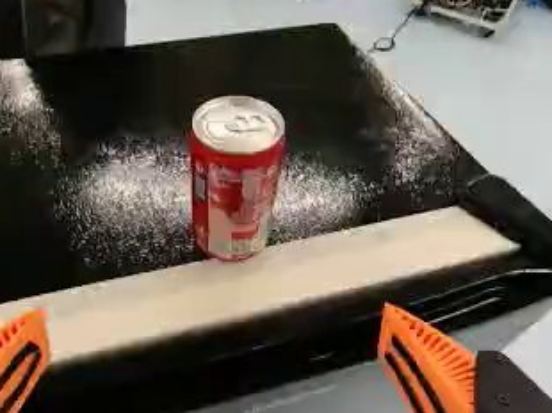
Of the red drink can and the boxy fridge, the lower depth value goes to the red drink can.
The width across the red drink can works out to 5.4 cm.
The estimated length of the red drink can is 11.2 cm.
